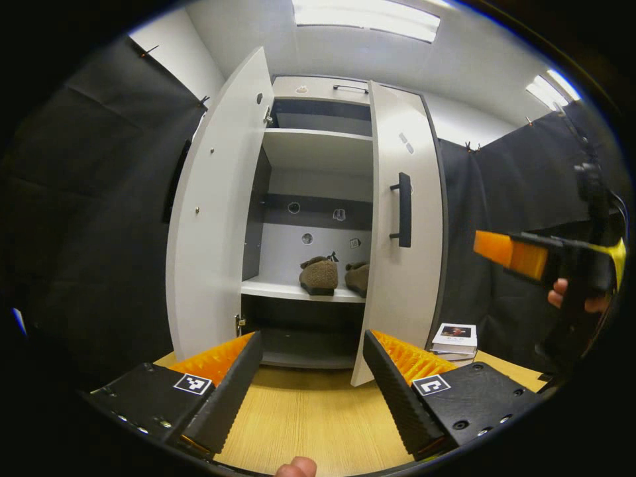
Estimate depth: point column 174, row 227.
19.5 centimetres
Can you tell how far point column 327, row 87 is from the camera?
54.3 centimetres
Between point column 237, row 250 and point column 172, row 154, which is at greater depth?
point column 172, row 154
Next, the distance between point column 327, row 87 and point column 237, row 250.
65.0 centimetres
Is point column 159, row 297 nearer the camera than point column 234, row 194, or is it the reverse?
point column 234, row 194
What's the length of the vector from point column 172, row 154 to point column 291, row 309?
106.4 centimetres
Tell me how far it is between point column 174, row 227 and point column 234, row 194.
19.6 centimetres
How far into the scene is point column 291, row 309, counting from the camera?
69.2 centimetres
